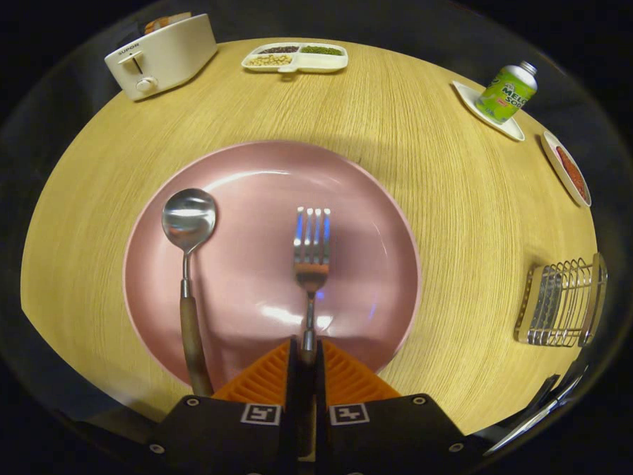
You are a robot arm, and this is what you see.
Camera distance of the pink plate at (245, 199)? 17.9 cm
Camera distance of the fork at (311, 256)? 16.2 cm
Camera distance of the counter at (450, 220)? 20.3 cm
